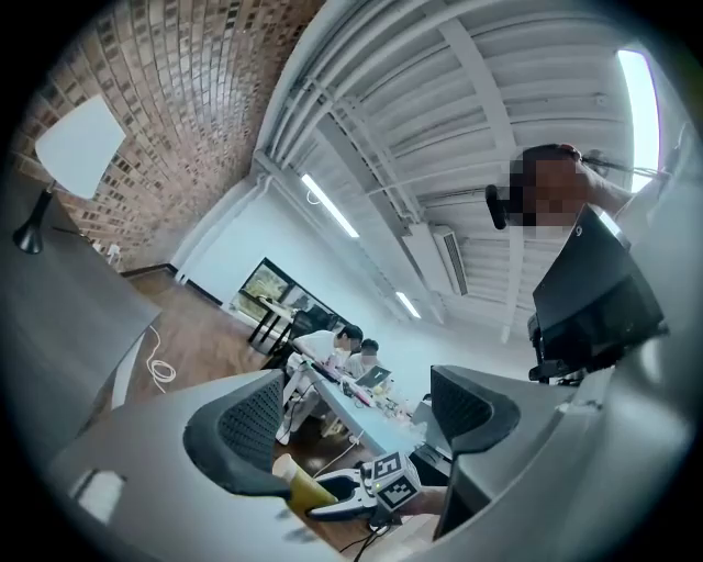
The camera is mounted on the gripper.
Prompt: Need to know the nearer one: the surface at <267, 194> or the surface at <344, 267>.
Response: The surface at <267, 194>.

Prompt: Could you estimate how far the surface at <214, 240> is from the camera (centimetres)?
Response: 231 centimeters.

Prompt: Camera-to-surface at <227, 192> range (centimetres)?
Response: 242 centimeters.

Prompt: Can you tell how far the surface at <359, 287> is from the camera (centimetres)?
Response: 442 centimeters.

